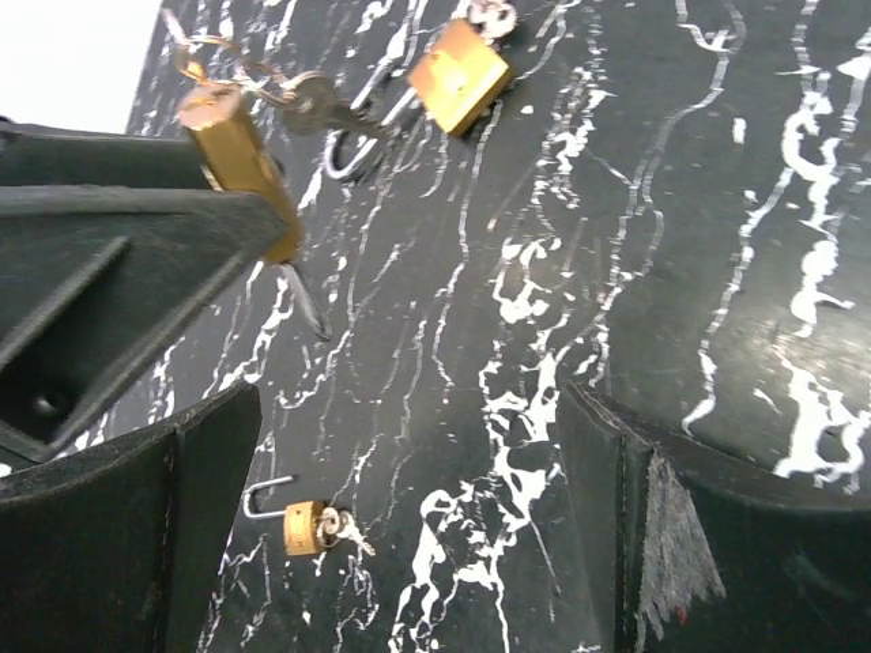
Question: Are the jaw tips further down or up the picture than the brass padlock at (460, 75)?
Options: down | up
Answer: down

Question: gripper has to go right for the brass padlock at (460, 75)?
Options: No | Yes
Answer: Yes

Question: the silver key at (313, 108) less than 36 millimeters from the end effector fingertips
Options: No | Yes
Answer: No

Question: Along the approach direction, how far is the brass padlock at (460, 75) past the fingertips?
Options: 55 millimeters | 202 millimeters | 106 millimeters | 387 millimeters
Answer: 202 millimeters

